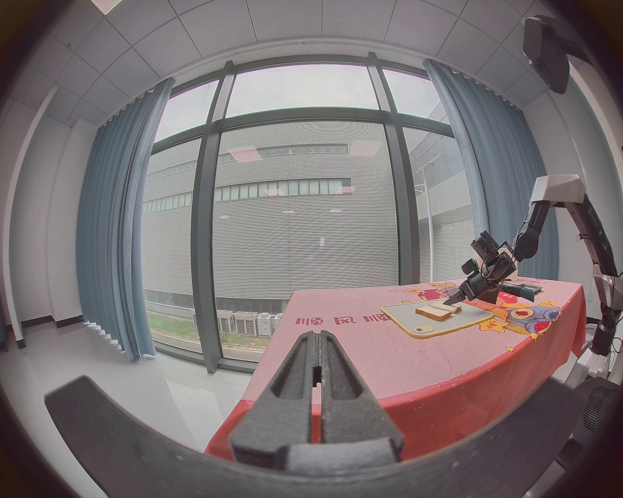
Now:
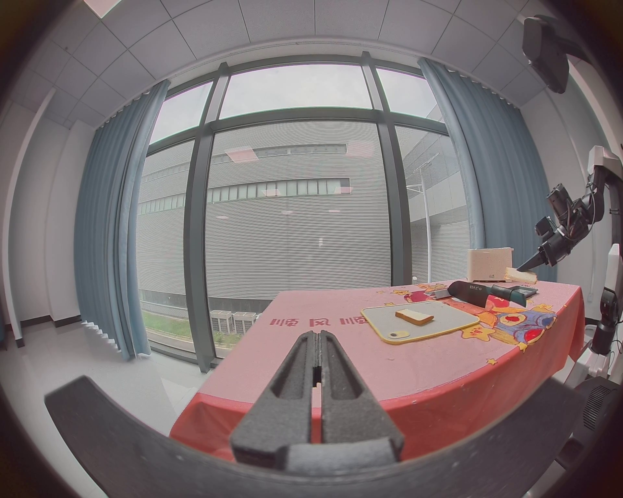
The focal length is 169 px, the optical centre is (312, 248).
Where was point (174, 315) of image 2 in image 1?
[177, 315]
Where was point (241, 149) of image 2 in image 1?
[245, 149]
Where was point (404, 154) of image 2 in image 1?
[409, 155]
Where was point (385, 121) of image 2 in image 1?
[393, 121]
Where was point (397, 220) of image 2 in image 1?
[405, 219]
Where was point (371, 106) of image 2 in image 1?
[377, 107]
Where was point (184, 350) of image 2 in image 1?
[189, 350]
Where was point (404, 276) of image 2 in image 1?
[412, 275]
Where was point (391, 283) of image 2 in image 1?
[399, 282]
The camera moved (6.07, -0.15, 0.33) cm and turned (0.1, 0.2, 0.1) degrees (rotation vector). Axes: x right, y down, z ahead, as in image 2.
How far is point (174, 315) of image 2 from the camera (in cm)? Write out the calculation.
In image 1: (177, 315)
Lens distortion: too large to triangulate
Estimated depth ≈ 115.3 cm
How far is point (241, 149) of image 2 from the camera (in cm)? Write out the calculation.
In image 1: (245, 149)
Lens distortion: too large to triangulate
Estimated depth ≈ 119.2 cm
